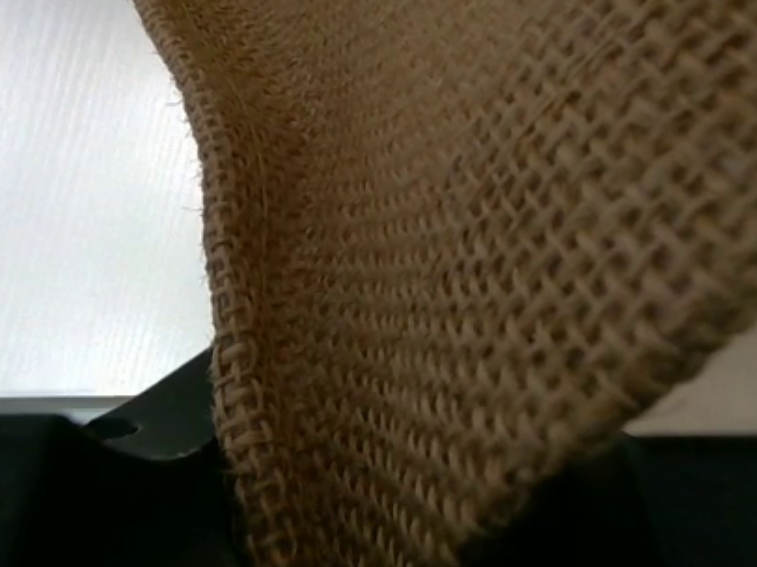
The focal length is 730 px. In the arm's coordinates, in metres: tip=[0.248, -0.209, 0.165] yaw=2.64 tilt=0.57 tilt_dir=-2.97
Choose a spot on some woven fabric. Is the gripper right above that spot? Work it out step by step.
Woven fabric: pixel (524, 124)
Spot straight below the gripper: (169, 67)
Error right in the image ≈ -0.009 m (as if seen from straight overhead; perspective puts the point's pixel right of the landing spot)
Error up in the image ≈ 0.062 m (as if seen from straight overhead; perspective puts the point's pixel below the landing spot)
Image right, in the arm's axes = (cos(yaw), sin(yaw)) = (cos(2.64), sin(2.64)) = (-0.877, 0.481)
Image up, in the arm's axes = (-sin(yaw), cos(yaw)) = (-0.481, -0.877)
Move = error right · image right + error up · image up = -0.009 · (-0.877, 0.481) + 0.062 · (-0.481, -0.877) = (-0.022, -0.059) m
Goal = tip + move = (0.248, -0.209) + (-0.022, -0.059) = (0.226, -0.268) m
Distance to move = √((-0.022)² + (-0.059)²) = 0.063 m
Lined up (within 0.02 m)? 0.063 ≥ 0.02, so no
